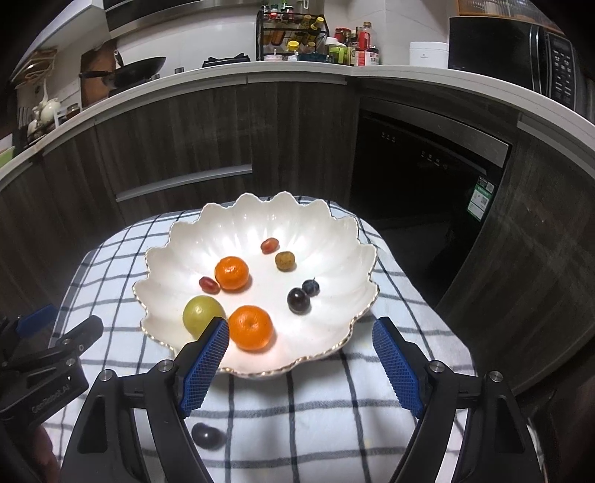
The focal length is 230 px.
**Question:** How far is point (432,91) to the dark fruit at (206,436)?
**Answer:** Roughly 72.2 cm.

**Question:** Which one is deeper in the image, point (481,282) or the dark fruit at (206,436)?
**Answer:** Probably point (481,282).

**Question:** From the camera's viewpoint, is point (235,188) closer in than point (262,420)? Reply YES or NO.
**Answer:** NO

